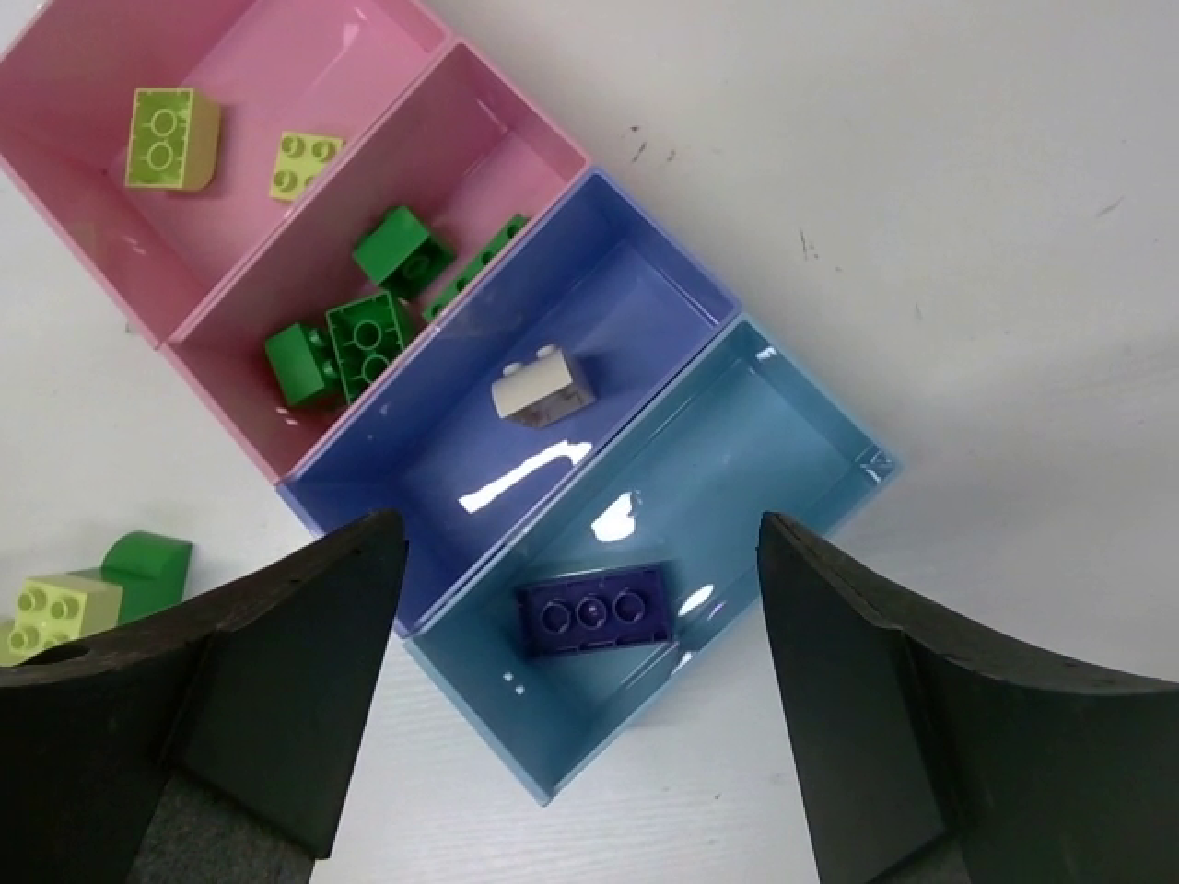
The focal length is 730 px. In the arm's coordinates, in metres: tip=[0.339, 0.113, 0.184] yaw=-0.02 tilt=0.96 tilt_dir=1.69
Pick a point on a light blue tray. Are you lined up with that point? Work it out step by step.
Light blue tray: pixel (743, 441)
Where the gripper would land if it went straight down: (668, 511)
Gap right in the image ≈ 0.031 m
Gap up in the image ≈ 0.031 m
Image right, in the arm's axes = (cos(yaw), sin(yaw)) = (cos(-0.02), sin(-0.02)) = (1.000, -0.020)
Image up, in the arm's axes = (-sin(yaw), cos(yaw)) = (0.020, 1.000)
Move = gap right · image right + gap up · image up = 0.031 · (1.000, -0.020) + 0.031 · (0.020, 1.000) = (0.032, 0.030) m
New position = tip + move = (0.339, 0.113) + (0.032, 0.030) = (0.371, 0.143) m
Distance to move = √(0.032² + 0.030²) = 0.044 m
Lined up (within 0.02 m)? 0.044 ≥ 0.02, so no
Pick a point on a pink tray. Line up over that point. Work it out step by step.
Pink tray: pixel (304, 65)
Where the gripper would land if it went straight down: (668, 511)
Gap right in the image ≈ -0.175 m
Gap up in the image ≈ 0.216 m
Image right, in the arm's axes = (cos(yaw), sin(yaw)) = (cos(-0.02), sin(-0.02)) = (1.000, -0.020)
Image up, in the arm's axes = (-sin(yaw), cos(yaw)) = (0.020, 1.000)
Move = gap right · image right + gap up · image up = -0.175 · (1.000, -0.020) + 0.216 · (0.020, 1.000) = (-0.171, 0.220) m
New position = tip + move = (0.339, 0.113) + (-0.171, 0.220) = (0.168, 0.333) m
Distance to move = √((-0.171)² + 0.220²) = 0.279 m
Lined up before the move (within 0.02 m)? 0.279 ≥ 0.02, so no
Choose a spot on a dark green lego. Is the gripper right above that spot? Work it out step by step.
Dark green lego: pixel (398, 256)
Where the gripper would land if it went straight down: (668, 511)
Gap right in the image ≈ -0.109 m
Gap up in the image ≈ 0.107 m
Image right, in the arm's axes = (cos(yaw), sin(yaw)) = (cos(-0.02), sin(-0.02)) = (1.000, -0.020)
Image up, in the arm's axes = (-sin(yaw), cos(yaw)) = (0.020, 1.000)
Move = gap right · image right + gap up · image up = -0.109 · (1.000, -0.020) + 0.107 · (0.020, 1.000) = (-0.107, 0.109) m
New position = tip + move = (0.339, 0.113) + (-0.107, 0.109) = (0.232, 0.222) m
Distance to move = √((-0.107)² + 0.109²) = 0.153 m
Lined up (within 0.02 m)? 0.153 ≥ 0.02, so no
